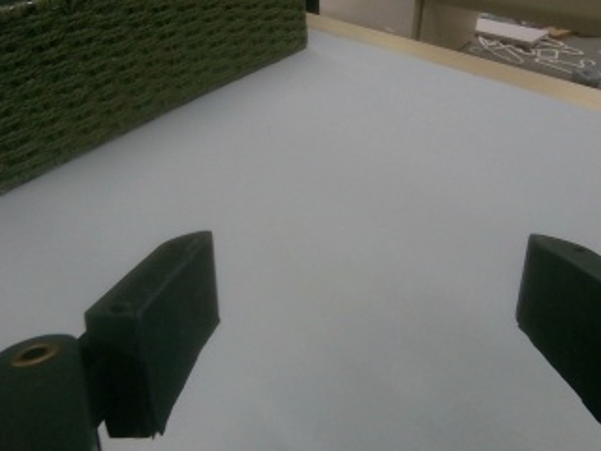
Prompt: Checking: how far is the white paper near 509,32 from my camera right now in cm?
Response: approximately 220.3 cm

